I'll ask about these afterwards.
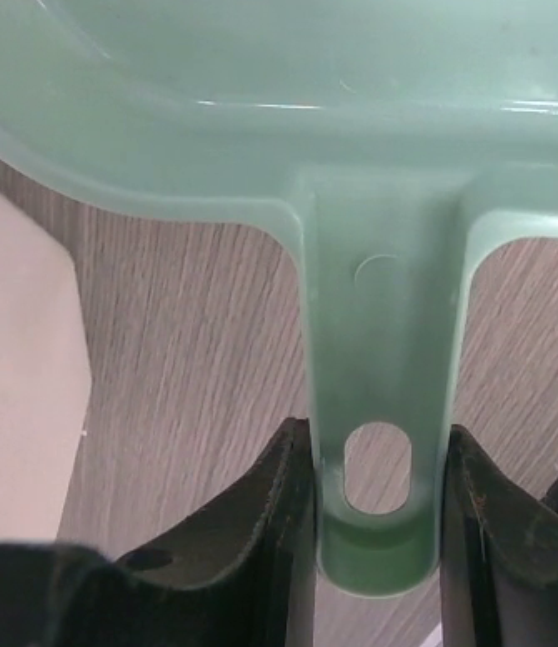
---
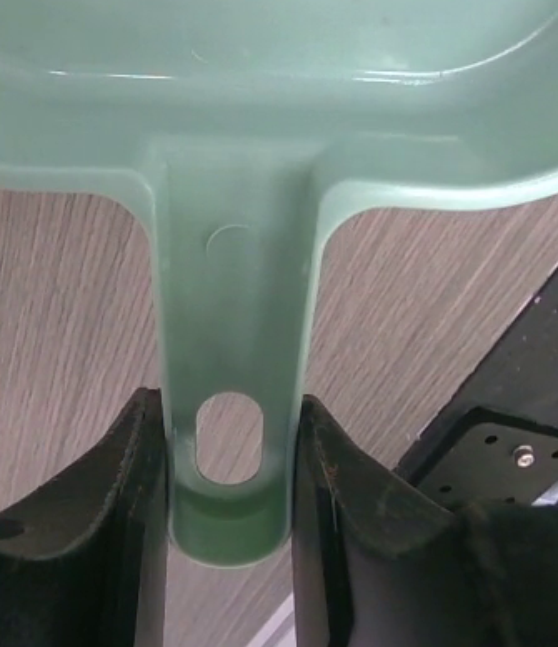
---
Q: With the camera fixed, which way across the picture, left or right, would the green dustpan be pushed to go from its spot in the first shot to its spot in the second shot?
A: Left.
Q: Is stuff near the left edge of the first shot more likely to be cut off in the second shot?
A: Yes.
